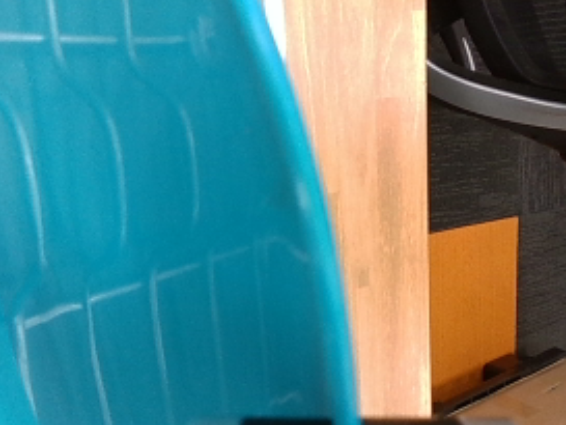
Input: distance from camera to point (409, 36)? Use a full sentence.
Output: The z-distance from the camera to point (409, 36) is 34.3 cm.
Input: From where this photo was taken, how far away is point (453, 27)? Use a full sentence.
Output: From where the picture was taken, point (453, 27) is about 114.7 cm away.
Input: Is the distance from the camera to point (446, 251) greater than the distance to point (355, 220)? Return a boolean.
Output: True
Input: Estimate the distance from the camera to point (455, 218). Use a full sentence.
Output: The estimated depth of point (455, 218) from the camera is 144.0 cm.
